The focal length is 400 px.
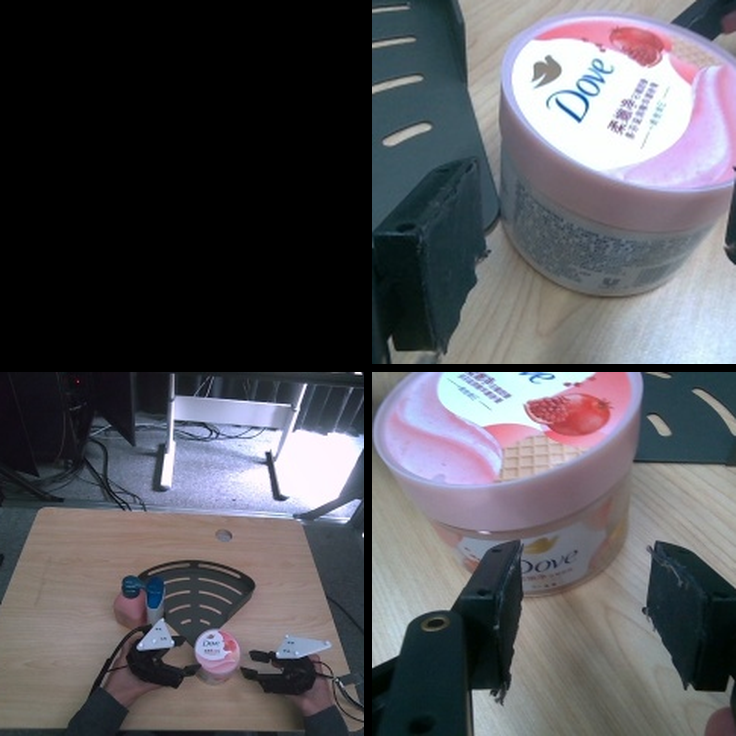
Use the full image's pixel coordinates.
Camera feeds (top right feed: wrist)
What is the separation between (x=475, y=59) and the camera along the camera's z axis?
0.818ft

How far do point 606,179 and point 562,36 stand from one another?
6.8 centimetres

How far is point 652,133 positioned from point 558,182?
0.032 meters

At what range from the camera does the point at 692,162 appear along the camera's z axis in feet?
0.375

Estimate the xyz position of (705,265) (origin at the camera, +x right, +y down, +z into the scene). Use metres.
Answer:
(0.067, 0.037, 0.174)

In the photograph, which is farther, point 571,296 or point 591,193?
point 571,296

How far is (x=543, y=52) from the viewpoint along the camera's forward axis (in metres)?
0.141

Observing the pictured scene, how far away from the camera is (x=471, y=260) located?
9.6 cm

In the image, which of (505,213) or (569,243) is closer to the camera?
(569,243)

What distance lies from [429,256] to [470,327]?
83 mm

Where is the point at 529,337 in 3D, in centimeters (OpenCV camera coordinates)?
(-0.9, 5.6, 14.6)

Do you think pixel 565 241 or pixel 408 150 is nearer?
pixel 565 241

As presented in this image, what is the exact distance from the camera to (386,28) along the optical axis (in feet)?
0.833

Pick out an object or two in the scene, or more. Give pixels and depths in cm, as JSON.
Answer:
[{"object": "jar", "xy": [632, 155], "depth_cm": 11.4}]

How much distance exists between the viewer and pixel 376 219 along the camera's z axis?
168 mm

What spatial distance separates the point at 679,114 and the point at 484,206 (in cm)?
9.4

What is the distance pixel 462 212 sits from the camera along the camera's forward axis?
0.295 ft

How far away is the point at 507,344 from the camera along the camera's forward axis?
0.143 metres
